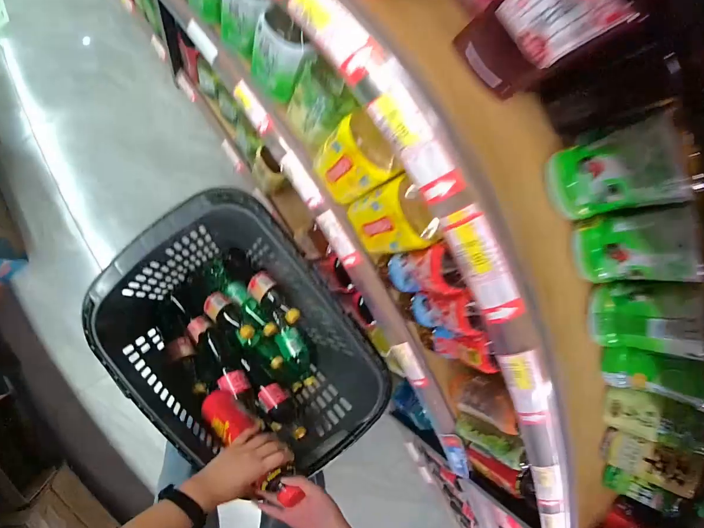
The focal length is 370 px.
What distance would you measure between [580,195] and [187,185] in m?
0.952

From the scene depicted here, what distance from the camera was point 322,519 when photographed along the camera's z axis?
0.392 m

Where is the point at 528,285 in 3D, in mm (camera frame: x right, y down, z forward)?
(156, 17, 291)

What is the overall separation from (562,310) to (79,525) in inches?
43.42

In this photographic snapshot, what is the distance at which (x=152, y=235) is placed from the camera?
1.737 ft

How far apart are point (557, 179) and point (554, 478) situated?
34.2 cm

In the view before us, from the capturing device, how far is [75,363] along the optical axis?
2.583 feet

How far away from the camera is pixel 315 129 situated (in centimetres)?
48.1

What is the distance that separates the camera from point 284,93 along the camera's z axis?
48.9 cm

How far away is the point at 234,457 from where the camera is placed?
0.417 meters

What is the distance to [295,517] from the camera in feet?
1.354

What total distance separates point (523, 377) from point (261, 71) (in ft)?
1.655

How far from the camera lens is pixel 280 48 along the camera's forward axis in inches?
15.20

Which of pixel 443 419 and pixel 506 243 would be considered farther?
pixel 443 419

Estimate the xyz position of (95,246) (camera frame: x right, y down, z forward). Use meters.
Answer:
(-0.741, -0.060, 0.871)

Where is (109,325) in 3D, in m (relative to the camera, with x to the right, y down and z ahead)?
(-0.411, 0.106, 0.517)

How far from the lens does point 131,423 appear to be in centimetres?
83.5

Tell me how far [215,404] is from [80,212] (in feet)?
2.849

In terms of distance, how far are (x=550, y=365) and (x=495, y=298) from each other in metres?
0.095
